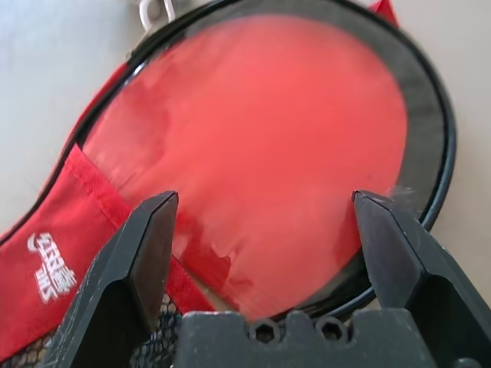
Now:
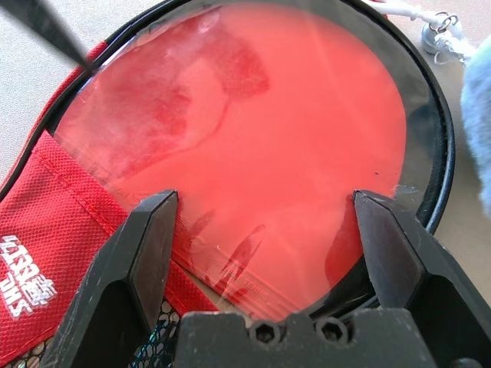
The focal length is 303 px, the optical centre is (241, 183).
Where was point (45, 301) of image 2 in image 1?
[67, 289]
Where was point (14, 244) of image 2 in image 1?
[48, 240]
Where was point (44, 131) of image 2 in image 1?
[75, 145]
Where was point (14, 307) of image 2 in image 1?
[45, 293]
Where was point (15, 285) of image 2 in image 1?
[47, 274]
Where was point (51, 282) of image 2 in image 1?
[72, 273]
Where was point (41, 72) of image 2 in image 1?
[76, 94]
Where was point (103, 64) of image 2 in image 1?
[126, 85]
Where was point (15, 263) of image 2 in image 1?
[48, 256]
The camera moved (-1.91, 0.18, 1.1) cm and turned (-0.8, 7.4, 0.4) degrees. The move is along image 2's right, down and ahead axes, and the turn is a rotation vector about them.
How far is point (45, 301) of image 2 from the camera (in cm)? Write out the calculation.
In image 1: (67, 289)
Lens distortion: small
With the camera's turn undone = (67, 289) rotated by (0.8, -7.4, -0.4) degrees = (12, 295)
Disparity in x = 12 - 45 = -33 px
Pixels from centre = 12 - 241 = -229 px
Depth = (focal length * move right - pixels from centre * move ahead) / disparity = (303 * (-1.91) - (-229) * 1.1) / (-33) = (-578.73 - (-251.9)) / (-33) = -326.83 / (-33) = 9.9 cm
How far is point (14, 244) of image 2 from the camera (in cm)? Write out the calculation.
In image 1: (48, 240)
Lens distortion: small
With the camera's turn undone = (48, 240) rotated by (0.8, -7.4, -0.4) degrees = (-11, 243)
Disparity in x = -11 - 14 = -25 px
Pixels from centre = -11 - 241 = -252 px
Depth = (focal length * move right - pixels from centre * move ahead) / disparity = (303 * (-1.91) - (-252) * 1.1) / (-25) = (-578.73 - (-277.2)) / (-25) = -301.53 / (-25) = 12.1 cm
